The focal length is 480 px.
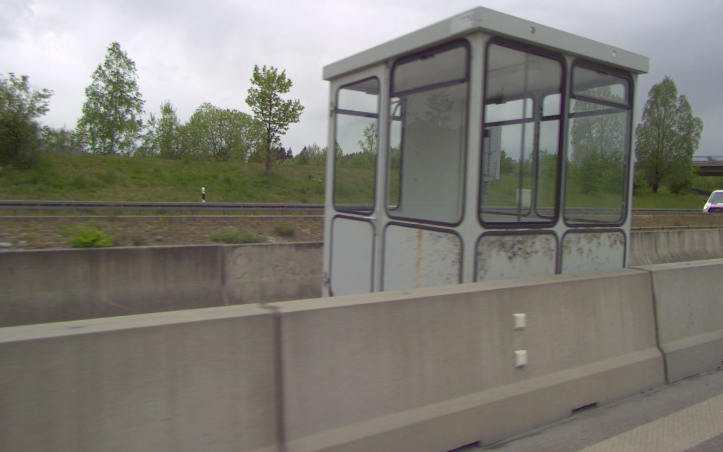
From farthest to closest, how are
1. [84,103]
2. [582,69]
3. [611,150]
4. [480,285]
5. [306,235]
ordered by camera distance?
[611,150], [84,103], [306,235], [582,69], [480,285]

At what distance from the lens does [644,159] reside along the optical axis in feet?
218

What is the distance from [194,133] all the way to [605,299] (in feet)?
110

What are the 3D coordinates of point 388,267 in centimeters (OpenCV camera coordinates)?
(25, 37, 457)

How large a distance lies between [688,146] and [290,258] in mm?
71991

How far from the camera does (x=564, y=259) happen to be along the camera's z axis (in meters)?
4.47

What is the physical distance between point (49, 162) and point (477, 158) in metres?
26.4

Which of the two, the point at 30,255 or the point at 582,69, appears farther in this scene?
the point at 30,255

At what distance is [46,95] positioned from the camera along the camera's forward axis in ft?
75.9

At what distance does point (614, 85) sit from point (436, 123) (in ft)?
6.83

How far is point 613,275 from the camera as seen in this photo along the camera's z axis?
4.13m

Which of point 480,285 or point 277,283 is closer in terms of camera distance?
point 480,285

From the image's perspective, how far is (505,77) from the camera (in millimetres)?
4819

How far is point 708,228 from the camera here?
13.7 m

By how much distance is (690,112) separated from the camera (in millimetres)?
65239

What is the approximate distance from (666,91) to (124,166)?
6683cm

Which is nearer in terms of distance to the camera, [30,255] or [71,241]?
[30,255]

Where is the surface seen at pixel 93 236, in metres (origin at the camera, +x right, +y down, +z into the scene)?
(-3.13, 0.12, 5.45)

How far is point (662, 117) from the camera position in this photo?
64916 millimetres

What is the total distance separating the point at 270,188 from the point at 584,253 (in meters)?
25.6

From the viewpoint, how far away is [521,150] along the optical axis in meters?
3.99

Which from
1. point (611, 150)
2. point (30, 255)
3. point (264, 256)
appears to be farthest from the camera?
point (611, 150)

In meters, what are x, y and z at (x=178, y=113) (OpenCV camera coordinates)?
(-13.02, -7.65, 33.36)
